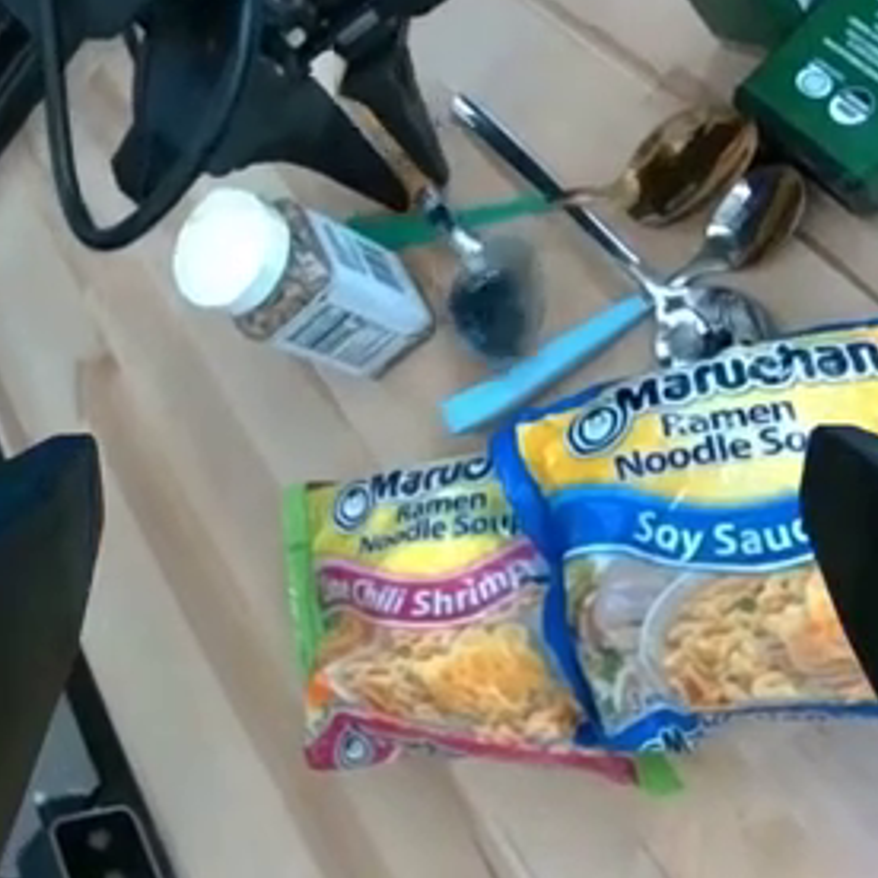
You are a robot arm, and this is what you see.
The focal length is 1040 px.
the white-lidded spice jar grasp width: 0.05m
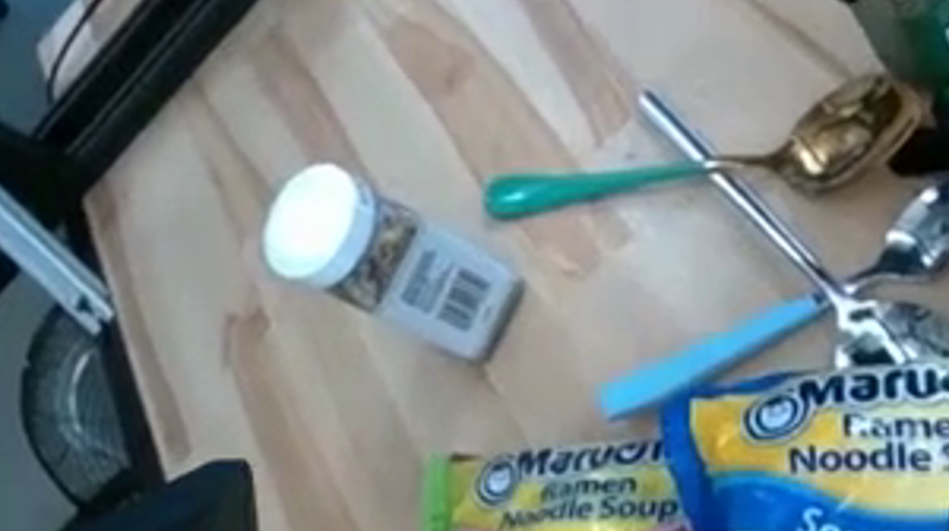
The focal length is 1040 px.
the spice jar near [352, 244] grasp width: 0.04m
